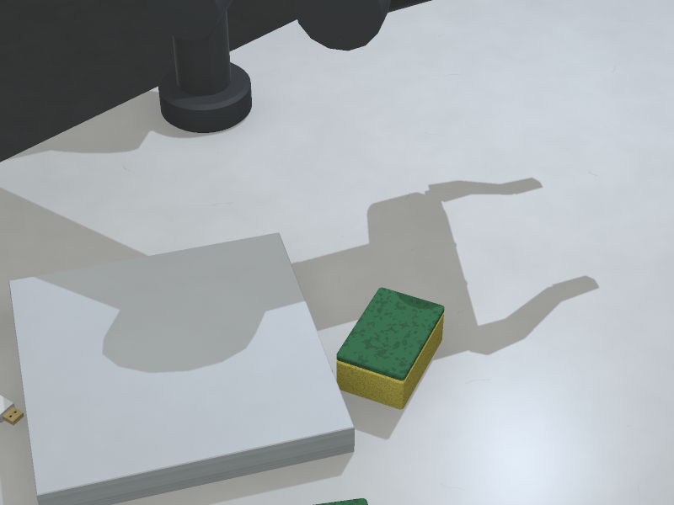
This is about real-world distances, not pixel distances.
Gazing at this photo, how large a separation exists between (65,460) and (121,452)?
0.138 feet

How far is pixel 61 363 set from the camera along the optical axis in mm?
1041

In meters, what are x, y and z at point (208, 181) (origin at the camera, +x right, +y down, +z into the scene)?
(-0.127, -0.070, 1.272)

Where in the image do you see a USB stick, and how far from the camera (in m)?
(9, 411), 1.030 m

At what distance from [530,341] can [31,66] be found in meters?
2.357

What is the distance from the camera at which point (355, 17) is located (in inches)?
40.59

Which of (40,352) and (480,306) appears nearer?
(40,352)

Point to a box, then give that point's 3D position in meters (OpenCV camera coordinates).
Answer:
(173, 373), at (-0.131, 0.097, 1.032)

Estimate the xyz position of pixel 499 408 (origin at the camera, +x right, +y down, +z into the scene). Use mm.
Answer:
(131, 126, 1040)

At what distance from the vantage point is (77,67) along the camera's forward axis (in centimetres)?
319.3

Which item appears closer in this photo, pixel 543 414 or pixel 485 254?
pixel 543 414

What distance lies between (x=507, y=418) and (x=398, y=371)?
0.321ft

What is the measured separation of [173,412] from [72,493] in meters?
0.101

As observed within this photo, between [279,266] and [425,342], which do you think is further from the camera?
[279,266]

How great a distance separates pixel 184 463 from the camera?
3.153 feet

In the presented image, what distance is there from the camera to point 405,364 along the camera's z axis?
1.023 meters

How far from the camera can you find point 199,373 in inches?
40.61

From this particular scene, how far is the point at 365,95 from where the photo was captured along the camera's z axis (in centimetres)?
138.7

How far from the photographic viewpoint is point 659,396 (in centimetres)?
105.0
